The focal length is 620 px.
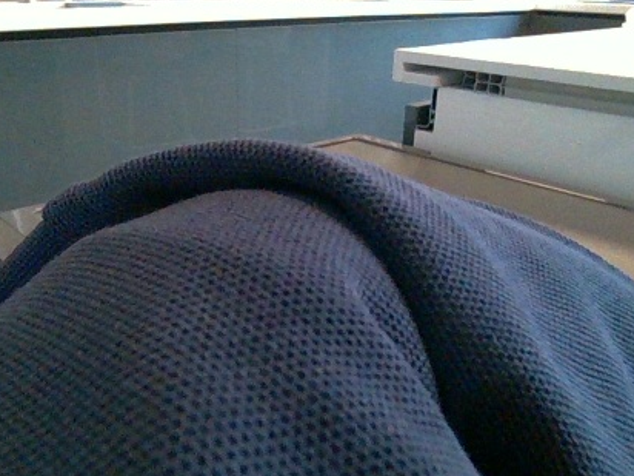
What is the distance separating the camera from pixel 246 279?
2.79 inches

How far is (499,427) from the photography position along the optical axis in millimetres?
70

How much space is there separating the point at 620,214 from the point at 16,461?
636 millimetres

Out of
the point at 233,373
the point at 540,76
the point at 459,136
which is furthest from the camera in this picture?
the point at 459,136

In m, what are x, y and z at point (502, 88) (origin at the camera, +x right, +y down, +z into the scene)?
(0.212, -0.172, 0.713)

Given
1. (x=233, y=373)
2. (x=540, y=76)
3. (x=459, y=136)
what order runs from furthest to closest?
(x=459, y=136) → (x=540, y=76) → (x=233, y=373)

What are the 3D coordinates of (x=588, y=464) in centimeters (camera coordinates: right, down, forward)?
(3.0, 2.5, 6.9)

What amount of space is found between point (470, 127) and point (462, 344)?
0.719 meters

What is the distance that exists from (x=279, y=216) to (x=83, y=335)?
2.8 cm

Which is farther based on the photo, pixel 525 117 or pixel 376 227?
pixel 525 117

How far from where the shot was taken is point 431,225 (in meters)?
0.074

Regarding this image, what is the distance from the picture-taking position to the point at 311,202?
0.252 ft

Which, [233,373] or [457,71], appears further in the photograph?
[457,71]

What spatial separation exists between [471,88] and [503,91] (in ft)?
0.141

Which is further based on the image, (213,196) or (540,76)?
(540,76)

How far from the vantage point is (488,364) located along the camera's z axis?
6.9 centimetres

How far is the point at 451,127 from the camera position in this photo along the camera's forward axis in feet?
2.525

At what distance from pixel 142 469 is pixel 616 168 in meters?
0.681

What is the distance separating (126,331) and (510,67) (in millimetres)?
698

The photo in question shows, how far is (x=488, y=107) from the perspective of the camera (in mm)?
729

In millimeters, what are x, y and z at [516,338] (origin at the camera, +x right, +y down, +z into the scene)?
(22, 11, 70)

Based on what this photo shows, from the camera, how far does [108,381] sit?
0.070 m

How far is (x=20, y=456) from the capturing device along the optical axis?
0.068 m
